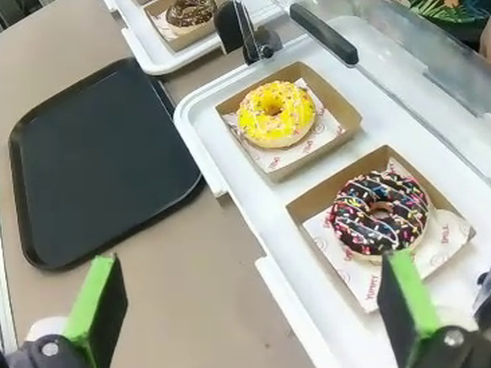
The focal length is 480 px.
Q: Does the yellow donut measure less than 180mm from side to side?
A: yes
Q: Please compute the straight-line distance between the black tray at (102, 164) and the white display tray at (346, 345). (Unit: mm)
A: 408mm
Q: Find the distance between the black tray at (102, 164) and the camera. (Unit: mm)
A: 649mm
